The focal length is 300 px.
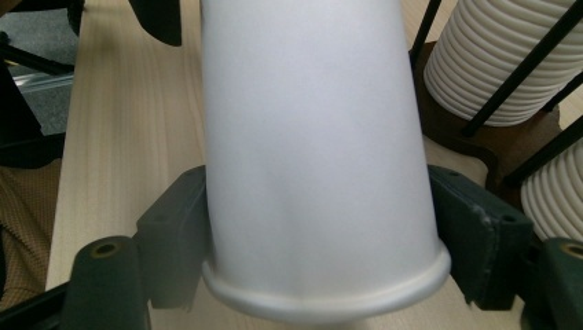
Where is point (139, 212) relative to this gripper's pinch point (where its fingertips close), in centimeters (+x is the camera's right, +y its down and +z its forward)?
(-9.3, 1.8, 5.3)

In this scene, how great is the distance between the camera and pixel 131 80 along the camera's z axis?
0.221 meters

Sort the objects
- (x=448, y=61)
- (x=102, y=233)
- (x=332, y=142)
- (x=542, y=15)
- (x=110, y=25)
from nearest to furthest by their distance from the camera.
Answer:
1. (x=332, y=142)
2. (x=542, y=15)
3. (x=102, y=233)
4. (x=448, y=61)
5. (x=110, y=25)

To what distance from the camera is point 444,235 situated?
0.082 meters

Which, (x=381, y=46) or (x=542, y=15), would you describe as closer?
(x=381, y=46)

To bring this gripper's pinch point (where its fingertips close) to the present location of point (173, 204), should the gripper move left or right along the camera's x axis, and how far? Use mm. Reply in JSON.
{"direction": "left", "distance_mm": 37}

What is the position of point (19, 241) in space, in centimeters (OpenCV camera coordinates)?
(-21.1, 5.9, 23.2)

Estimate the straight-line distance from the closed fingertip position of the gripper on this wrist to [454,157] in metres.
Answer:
0.123

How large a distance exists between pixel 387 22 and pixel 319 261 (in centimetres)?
5.7

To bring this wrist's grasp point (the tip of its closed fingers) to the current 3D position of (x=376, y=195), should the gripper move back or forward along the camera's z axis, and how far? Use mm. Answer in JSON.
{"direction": "back", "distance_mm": 46}

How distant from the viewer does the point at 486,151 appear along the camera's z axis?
0.593 ft

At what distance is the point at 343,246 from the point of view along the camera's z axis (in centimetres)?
6.4

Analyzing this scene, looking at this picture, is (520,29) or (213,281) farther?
(520,29)

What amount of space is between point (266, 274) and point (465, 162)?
16.9cm

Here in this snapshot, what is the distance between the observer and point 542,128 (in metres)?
0.188

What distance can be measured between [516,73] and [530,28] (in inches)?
0.80

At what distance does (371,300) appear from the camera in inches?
2.49

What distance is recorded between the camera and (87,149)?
18.7 centimetres

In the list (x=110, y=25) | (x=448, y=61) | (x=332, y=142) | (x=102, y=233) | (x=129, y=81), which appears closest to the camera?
(x=332, y=142)

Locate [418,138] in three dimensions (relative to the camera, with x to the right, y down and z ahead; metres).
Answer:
(0.032, -0.007, 0.075)

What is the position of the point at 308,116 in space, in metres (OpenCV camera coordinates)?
(0.004, -0.011, 0.064)

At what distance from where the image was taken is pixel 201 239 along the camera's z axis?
0.077m

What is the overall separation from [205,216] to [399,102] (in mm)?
57

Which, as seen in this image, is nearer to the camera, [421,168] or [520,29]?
[421,168]

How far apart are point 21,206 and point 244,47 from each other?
0.287 metres

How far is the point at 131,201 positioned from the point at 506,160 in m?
0.219

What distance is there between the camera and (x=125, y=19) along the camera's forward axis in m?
0.262
